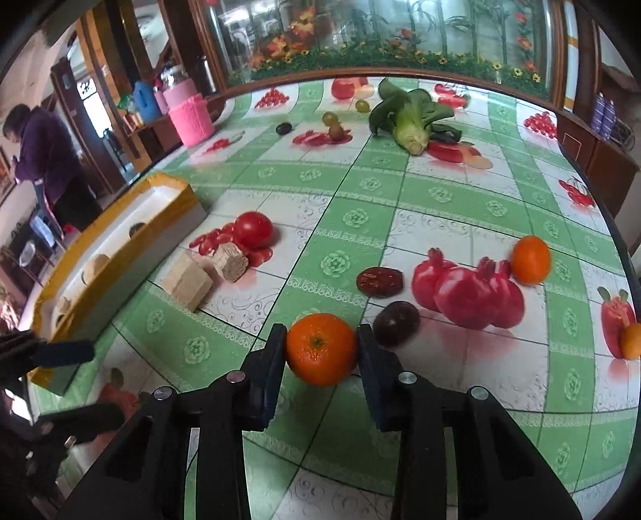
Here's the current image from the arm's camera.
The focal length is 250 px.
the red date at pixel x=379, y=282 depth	143 mm
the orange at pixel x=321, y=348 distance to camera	99 mm
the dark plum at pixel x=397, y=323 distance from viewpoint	119 mm
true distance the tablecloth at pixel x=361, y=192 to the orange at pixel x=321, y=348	163 mm
